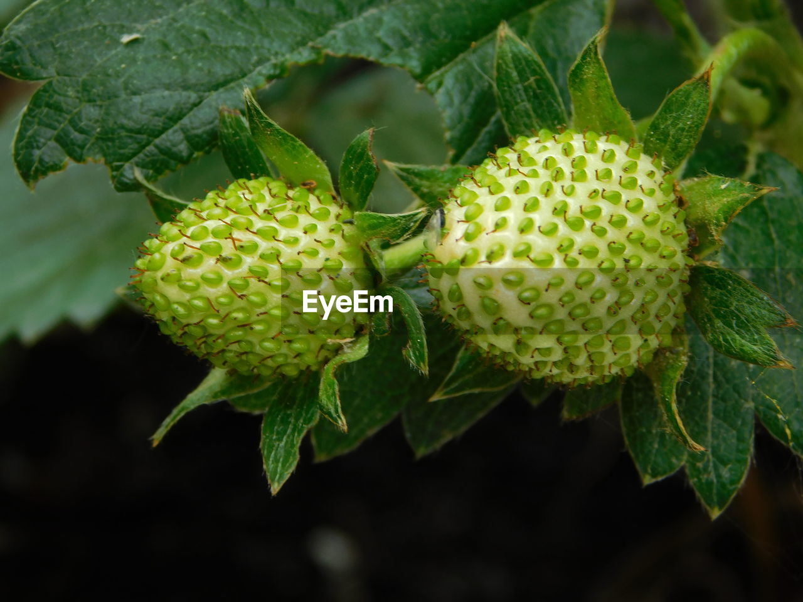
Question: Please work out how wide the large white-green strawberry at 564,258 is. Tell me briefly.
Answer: Close to 21mm.

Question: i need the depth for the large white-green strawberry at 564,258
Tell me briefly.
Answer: 102mm from the camera.

